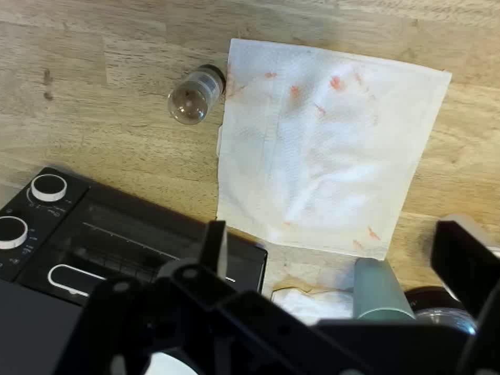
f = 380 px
Q1. Along a one-metre shelf, which could you line up more of, end to end: the white towel at pixel [329, 114] or the spice shaker?
A1. the spice shaker

Q2. If both were equally far from the lens, would the white towel at pixel [329, 114] block less of the view behind it than the spice shaker?
A2. no

Q3. When the white towel at pixel [329, 114] is dragged toward the photo's centre, which side of it leads, right or left?
A3. left

